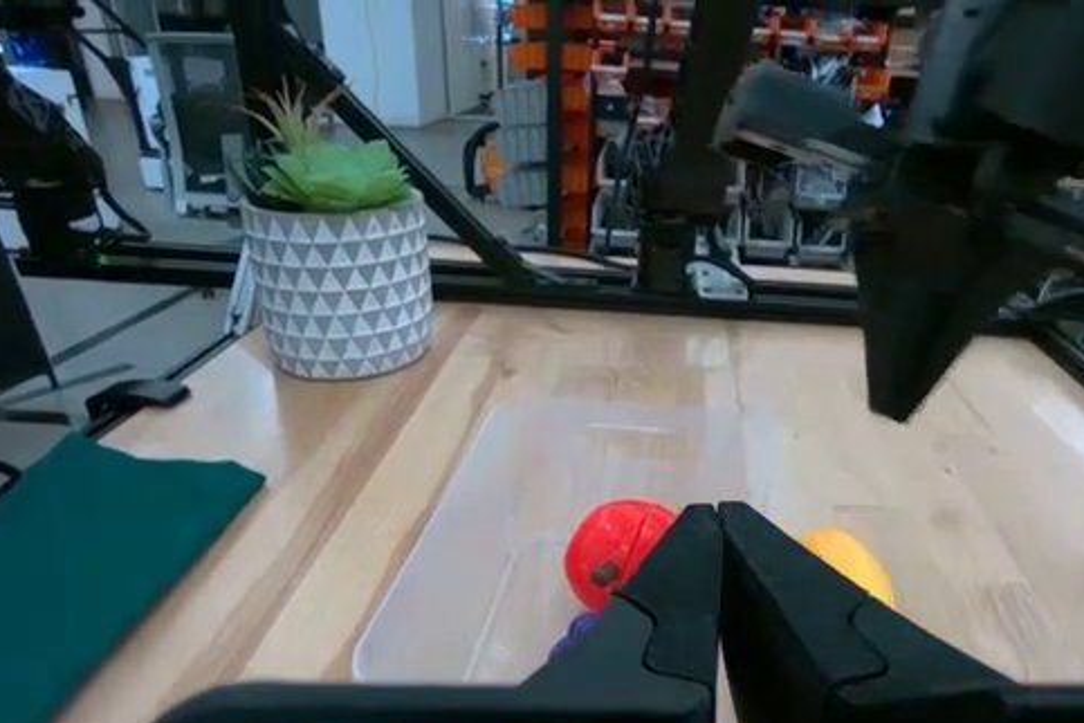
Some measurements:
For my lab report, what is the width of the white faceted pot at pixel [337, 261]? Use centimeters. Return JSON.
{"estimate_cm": 12.5}
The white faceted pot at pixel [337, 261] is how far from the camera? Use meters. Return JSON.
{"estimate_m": 0.519}
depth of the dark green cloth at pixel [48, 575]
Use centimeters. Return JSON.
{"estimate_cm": 33.8}
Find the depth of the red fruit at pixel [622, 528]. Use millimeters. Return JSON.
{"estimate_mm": 333}
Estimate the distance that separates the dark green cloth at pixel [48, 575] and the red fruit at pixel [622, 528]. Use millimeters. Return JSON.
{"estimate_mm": 272}
